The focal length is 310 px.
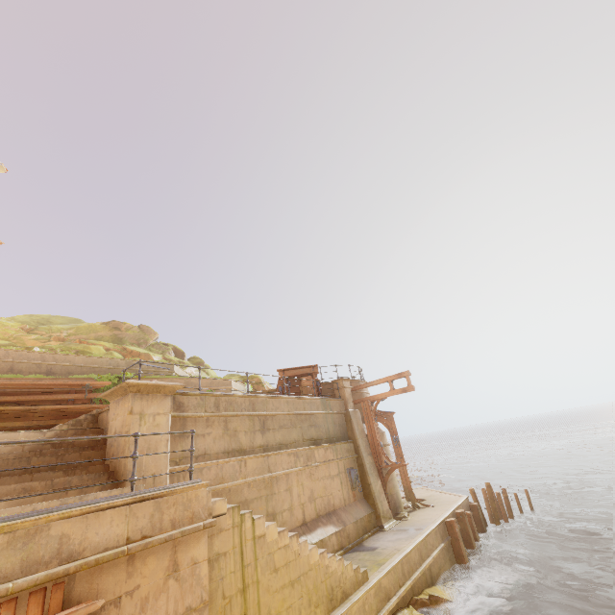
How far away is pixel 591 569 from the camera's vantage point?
12.6 meters

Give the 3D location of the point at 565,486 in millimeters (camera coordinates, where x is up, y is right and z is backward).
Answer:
(-15399, 22170, -26422)

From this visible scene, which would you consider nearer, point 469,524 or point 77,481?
point 77,481

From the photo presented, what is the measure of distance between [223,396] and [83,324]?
25348mm

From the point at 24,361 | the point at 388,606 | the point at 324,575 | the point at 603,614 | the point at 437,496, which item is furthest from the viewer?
the point at 437,496

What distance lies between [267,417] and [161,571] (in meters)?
6.98

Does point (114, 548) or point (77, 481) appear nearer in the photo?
point (114, 548)

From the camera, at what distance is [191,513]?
581cm

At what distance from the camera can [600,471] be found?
30.0 meters

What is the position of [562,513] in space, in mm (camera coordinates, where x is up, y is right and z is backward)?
(-13270, 16425, -19797)

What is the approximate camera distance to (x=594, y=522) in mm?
17469

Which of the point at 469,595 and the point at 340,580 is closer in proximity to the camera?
the point at 340,580

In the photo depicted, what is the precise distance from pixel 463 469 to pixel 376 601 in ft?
155

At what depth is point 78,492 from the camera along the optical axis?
21.5 ft

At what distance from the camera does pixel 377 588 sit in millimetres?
8805

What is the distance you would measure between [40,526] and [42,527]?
3 centimetres

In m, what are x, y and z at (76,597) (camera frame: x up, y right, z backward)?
(-4.00, -3.19, -4.24)

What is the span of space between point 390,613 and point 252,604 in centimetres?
530

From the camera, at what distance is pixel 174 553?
17.5 ft

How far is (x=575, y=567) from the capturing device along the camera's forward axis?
1293 centimetres

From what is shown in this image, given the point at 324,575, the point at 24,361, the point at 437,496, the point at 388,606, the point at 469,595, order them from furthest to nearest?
the point at 437,496
the point at 24,361
the point at 469,595
the point at 388,606
the point at 324,575

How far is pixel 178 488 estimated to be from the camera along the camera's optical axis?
18.8ft

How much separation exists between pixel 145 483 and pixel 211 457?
2.46 meters
